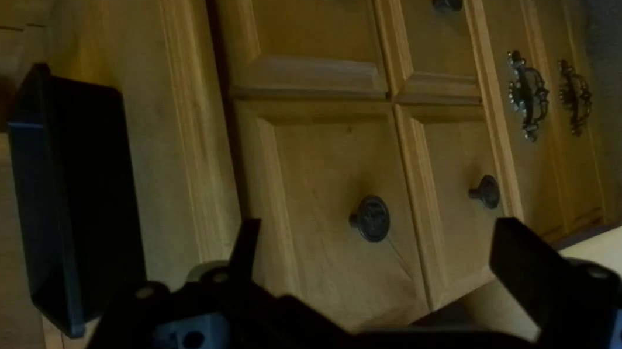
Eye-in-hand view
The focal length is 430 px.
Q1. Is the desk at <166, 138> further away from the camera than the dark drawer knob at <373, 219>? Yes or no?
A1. no

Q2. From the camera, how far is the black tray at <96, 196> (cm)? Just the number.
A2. 26.8

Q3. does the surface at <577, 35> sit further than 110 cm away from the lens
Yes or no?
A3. no

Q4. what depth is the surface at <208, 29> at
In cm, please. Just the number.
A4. 22.9

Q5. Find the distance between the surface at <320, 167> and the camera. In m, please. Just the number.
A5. 0.280

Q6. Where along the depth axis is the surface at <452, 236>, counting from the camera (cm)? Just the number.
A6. 36.8

